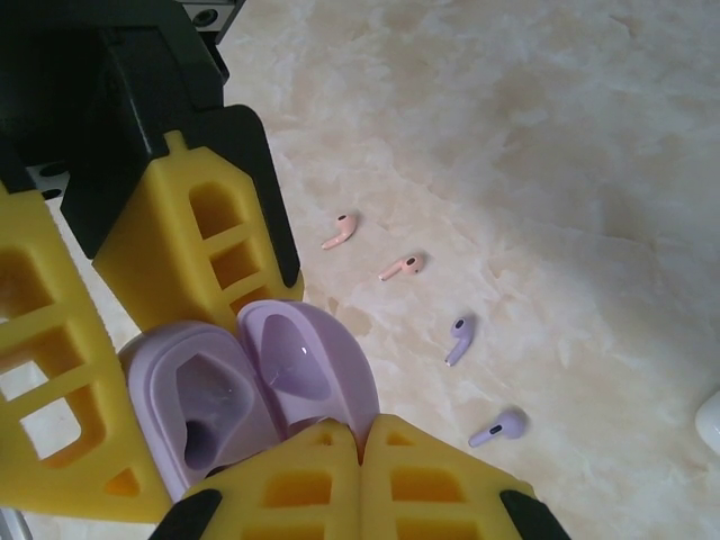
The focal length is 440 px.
[request] Work out which of the spot at pixel (332,16) and the tiny stemmed purple plastic earbuds at (459,334) is closer to the camera.
[reply] the tiny stemmed purple plastic earbuds at (459,334)
[request] Would you say the spot at pixel (217,75) lies more than 20 centimetres from where the camera is?
[reply] no
[request] What's the 3D distance the tiny stemmed purple plastic earbuds at (459,334) to the table at (541,169)? Roughly is fine.
[reply] about 14 centimetres
[request] Tell me the distance between the camera and the table at (541,169). Roughly is fine.
[reply] about 32 centimetres
